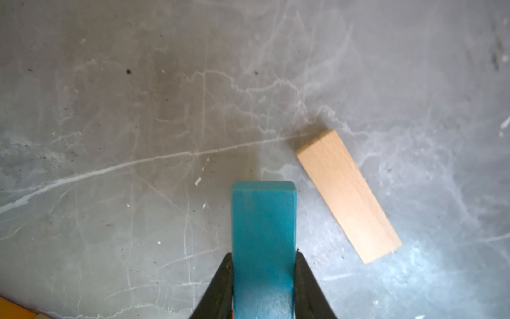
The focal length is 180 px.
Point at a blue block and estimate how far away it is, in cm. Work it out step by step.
Pixel: (263, 288)
Edge pixels: (232, 250), (295, 250)
Size in pixels = 295 - 232 = 63 px
Actual size ~ 2.8 cm
Depth = focal length * actual size / size in pixels = 180 * 2.8 / 63 = 8.0 cm
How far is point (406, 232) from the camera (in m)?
0.12
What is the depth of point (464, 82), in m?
0.10
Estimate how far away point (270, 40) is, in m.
0.11
